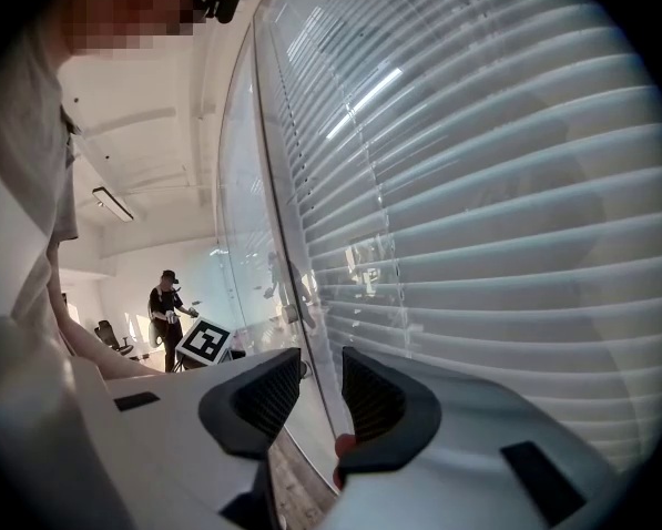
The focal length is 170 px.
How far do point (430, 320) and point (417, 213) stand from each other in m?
0.085

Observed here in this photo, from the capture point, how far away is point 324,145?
0.593 feet

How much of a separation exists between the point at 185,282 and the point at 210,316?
1006 mm

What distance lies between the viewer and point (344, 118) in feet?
0.484

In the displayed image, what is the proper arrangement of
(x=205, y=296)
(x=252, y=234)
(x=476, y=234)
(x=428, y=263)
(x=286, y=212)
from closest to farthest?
(x=476, y=234) → (x=428, y=263) → (x=286, y=212) → (x=252, y=234) → (x=205, y=296)

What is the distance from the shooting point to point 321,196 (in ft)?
0.675

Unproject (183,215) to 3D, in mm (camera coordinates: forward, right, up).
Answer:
(3080, -3460, 1177)

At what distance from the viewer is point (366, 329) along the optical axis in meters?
0.182

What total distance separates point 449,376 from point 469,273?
94mm

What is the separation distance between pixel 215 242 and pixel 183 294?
1507 millimetres

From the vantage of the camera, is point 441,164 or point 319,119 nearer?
point 441,164

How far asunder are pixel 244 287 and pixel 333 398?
71.9 centimetres

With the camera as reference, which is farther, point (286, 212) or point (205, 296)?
point (205, 296)

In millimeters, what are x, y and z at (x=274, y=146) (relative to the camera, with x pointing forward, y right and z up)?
(261, -102, 217)

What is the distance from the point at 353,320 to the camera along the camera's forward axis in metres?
0.198

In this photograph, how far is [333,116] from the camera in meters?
0.159

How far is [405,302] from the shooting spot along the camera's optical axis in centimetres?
13.8

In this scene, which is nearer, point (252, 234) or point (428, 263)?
point (428, 263)

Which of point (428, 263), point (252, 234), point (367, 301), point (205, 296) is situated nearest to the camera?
point (428, 263)

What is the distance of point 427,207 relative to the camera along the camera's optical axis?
11.0cm

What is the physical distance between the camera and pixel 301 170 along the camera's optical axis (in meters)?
0.231

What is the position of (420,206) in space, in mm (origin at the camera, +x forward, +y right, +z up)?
(114, 67, 43)

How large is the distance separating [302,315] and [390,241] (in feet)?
0.618
